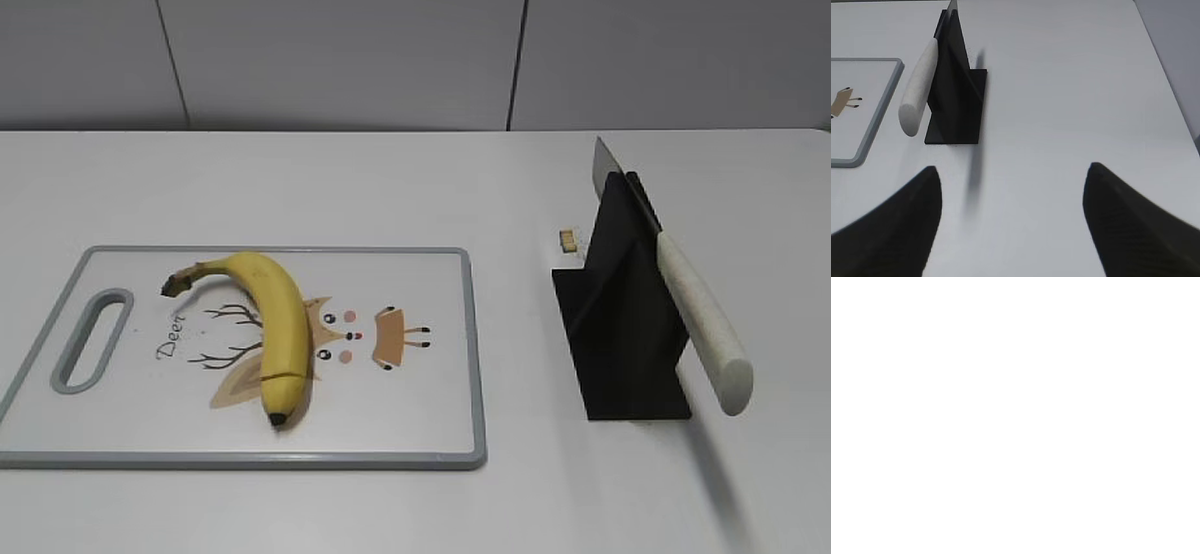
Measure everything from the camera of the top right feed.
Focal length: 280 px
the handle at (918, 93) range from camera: 27.2 cm.
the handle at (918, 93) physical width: 2.3 cm.
